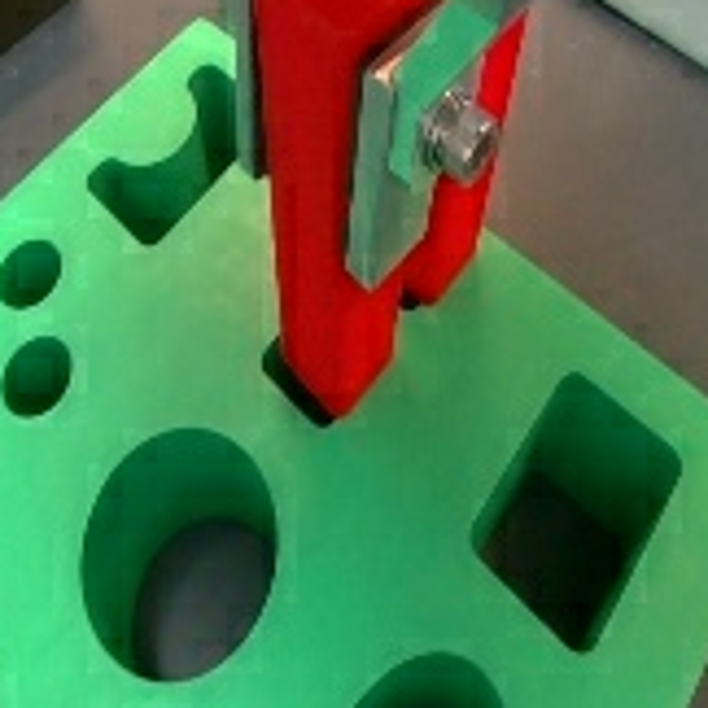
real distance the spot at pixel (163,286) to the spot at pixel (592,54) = 22.3 centimeters
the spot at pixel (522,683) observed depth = 16.6 centimeters
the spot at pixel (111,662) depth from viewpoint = 16.6 centimeters
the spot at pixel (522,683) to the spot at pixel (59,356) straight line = 15.1 centimeters
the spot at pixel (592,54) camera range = 32.7 centimeters
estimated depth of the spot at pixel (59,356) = 21.0 centimeters
